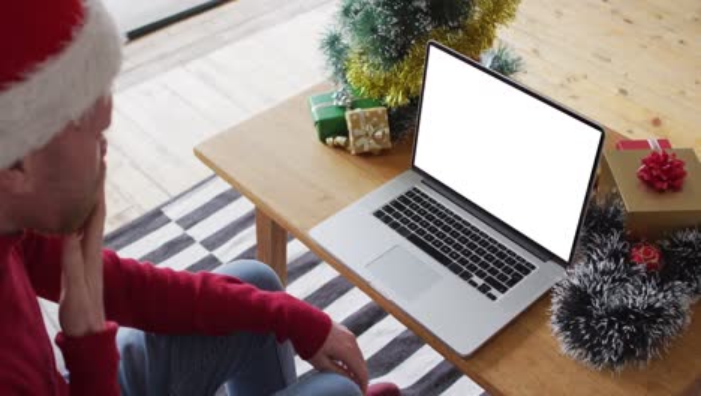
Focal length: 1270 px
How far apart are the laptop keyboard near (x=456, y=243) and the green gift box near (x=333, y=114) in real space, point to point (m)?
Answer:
0.36m.
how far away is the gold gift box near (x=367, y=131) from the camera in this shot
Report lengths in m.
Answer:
2.29m.
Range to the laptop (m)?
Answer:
2.17m.
